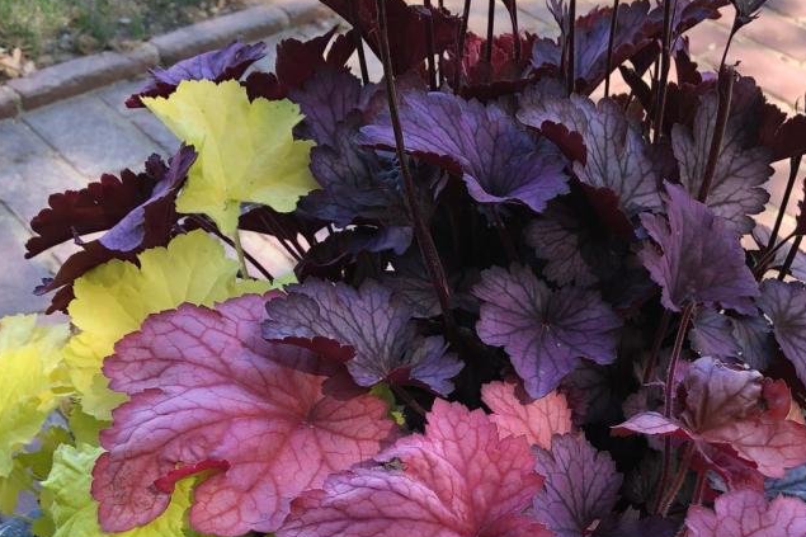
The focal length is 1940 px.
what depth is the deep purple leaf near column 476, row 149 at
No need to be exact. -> 0.99 metres from the camera.
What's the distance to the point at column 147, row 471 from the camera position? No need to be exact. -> That's 0.94 metres.
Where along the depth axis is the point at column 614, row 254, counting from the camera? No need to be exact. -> About 1.04 metres.
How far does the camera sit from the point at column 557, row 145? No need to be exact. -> Roughly 0.98 metres.
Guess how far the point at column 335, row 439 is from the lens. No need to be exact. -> The camera is 0.95 metres from the point at column 335, row 439.
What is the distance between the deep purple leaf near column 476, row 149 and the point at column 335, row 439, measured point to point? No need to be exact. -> That's roughly 0.17 metres.
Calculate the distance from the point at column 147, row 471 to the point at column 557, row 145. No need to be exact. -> Straight line: 0.26 metres.
